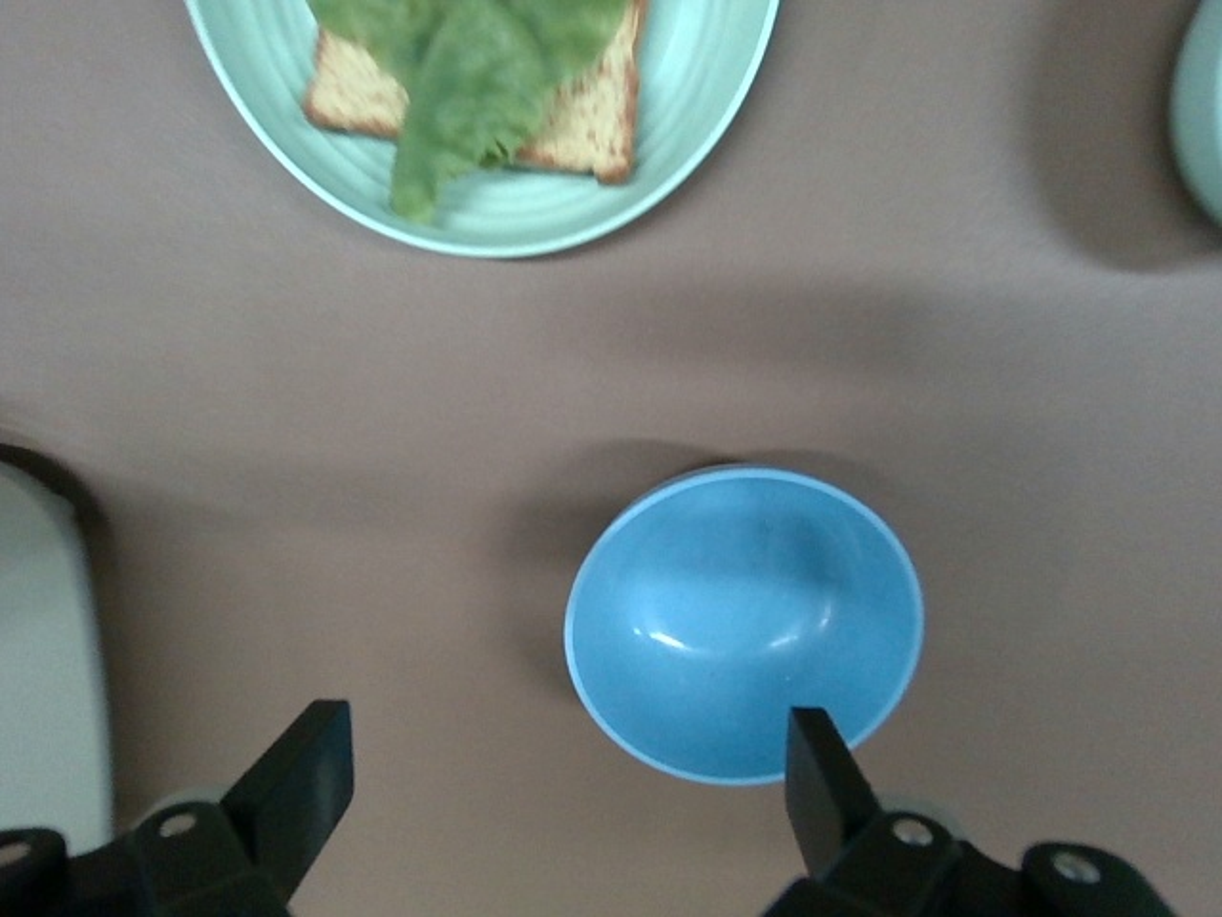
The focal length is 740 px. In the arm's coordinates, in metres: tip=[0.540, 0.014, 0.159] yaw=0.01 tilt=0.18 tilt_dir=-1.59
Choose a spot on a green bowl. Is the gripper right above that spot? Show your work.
Green bowl: at (701, 46)
Spot straight below the gripper: (589, 556)
Gap right in the image ≈ 0.045 m
Gap up in the image ≈ 0.178 m
Image right, in the arm's axes = (cos(yaw), sin(yaw)) = (cos(0.01), sin(0.01)) = (1.000, 0.010)
Image up, in the arm's axes = (-sin(yaw), cos(yaw)) = (-0.010, 1.000)
Move = gap right * image right + gap up * image up = 0.045 * (1.000, 0.010) + 0.178 * (-0.010, 1.000) = (0.043, 0.178) m
Target = tip + move = (0.540, 0.014) + (0.043, 0.178) = (0.583, 0.192) m
Length of the move = sqrt(0.043^2 + 0.178^2) = 0.183 m
Lined up (within 0.02 m)? 0.183 >= 0.02, so no
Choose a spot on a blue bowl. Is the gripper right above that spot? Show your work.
Blue bowl: at (745, 597)
Spot straight below the gripper: (589, 556)
Gap right in the image ≈ 0.067 m
Gap up in the image ≈ -0.041 m
Image right, in the arm's axes = (cos(yaw), sin(yaw)) = (cos(0.01), sin(0.01)) = (1.000, 0.010)
Image up, in the arm's axes = (-sin(yaw), cos(yaw)) = (-0.010, 1.000)
Move = gap right * image right + gap up * image up = 0.067 * (1.000, 0.010) + (-0.041) * (-0.010, 1.000) = (0.067, -0.040) m
Target = tip + move = (0.540, 0.014) + (0.067, -0.040) = (0.607, -0.026) m
Length of the move = sqrt(0.067^2 + (-0.040)^2) = 0.078 m
Lined up (within 0.02 m)? 0.078 >= 0.02, so no
